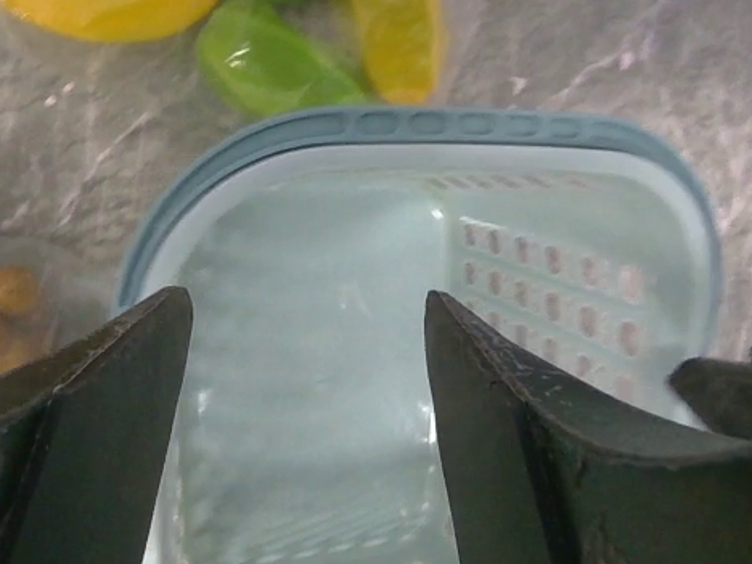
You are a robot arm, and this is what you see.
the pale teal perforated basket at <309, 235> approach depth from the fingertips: 141 millimeters
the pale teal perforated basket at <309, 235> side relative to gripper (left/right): left
